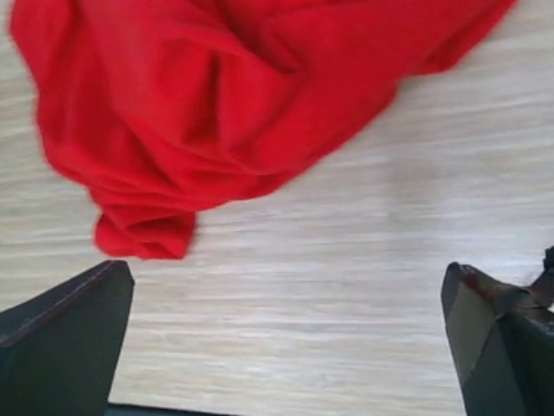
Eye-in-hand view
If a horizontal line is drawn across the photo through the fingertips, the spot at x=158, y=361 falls below it.
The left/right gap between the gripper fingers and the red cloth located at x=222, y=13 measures 3.0 cm to the left.
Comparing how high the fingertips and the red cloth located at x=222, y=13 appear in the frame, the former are lower.
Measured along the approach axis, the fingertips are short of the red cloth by 14.7 cm.
